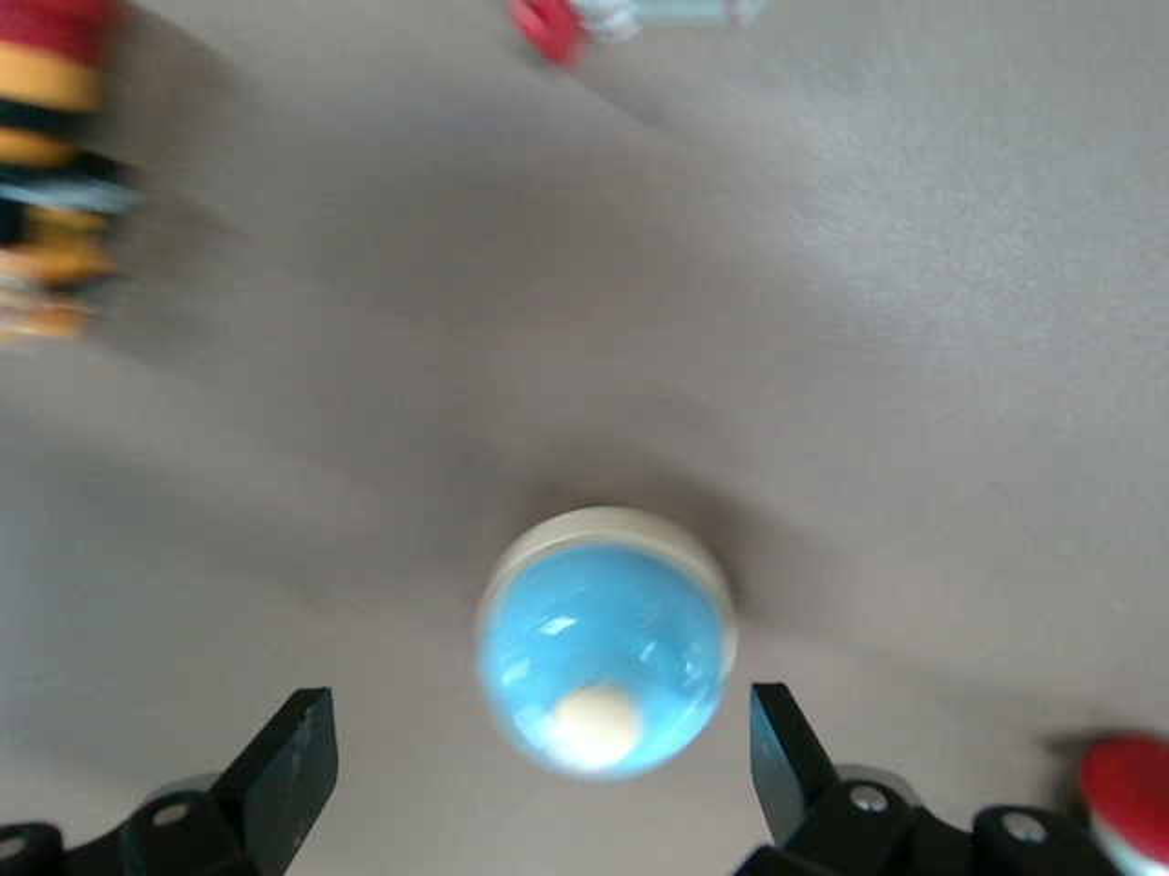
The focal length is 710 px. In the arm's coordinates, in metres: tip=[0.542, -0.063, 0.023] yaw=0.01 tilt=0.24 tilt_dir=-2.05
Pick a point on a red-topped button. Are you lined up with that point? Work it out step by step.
Red-topped button: pixel (1122, 771)
Where the gripper would land: (542, 697)
Error right in the image ~ 0.142 m
Error up in the image ~ -0.027 m
Image right, in the arm's axes = (cos(yaw), sin(yaw)) = (cos(0.01), sin(0.01)) = (1.000, 0.010)
Image up, in the arm's axes = (-sin(yaw), cos(yaw)) = (-0.010, 1.000)
Move = error right * image right + error up * image up = 0.142 * (1.000, 0.010) + (-0.027) * (-0.010, 1.000) = (0.142, -0.026) m
Goal = tip + move = (0.542, -0.063) + (0.142, -0.026) = (0.684, -0.089) m
Distance to move = sqrt(0.142**2 + (-0.026)**2) = 0.144 m
Lined up (within 0.02 m)? 0.144 >= 0.02, so no
